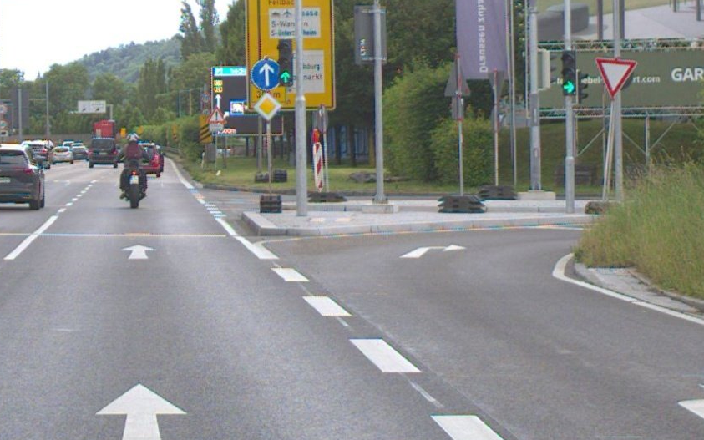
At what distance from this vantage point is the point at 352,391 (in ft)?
57.9

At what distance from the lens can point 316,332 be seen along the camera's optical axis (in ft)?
76.0

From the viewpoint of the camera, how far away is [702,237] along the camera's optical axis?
101ft

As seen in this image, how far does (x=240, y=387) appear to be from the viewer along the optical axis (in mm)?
17988

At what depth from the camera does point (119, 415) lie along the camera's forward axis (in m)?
16.1

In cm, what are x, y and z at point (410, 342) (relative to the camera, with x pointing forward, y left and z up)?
(2206, -44, -94)

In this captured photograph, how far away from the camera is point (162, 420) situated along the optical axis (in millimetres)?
15753

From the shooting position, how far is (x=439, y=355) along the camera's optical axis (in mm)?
20787

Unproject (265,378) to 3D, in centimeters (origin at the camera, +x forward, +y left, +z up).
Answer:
(1873, 56, -103)

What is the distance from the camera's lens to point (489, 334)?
74.9 feet

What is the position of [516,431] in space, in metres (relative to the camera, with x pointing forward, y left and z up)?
(15.31, -0.87, -1.12)

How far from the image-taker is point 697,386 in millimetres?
18411
